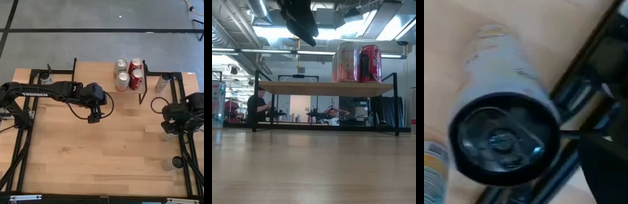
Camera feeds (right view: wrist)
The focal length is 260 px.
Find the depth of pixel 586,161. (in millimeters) 113 millimeters.
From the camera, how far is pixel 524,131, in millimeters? Estimated at 116 millimeters.
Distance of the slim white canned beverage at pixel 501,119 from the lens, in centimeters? About 11.2 centimeters.
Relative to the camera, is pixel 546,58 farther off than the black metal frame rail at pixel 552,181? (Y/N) N.
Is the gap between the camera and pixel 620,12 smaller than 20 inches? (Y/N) Y.
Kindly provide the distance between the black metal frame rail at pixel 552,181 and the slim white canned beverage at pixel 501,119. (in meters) I'd say 0.224 meters.
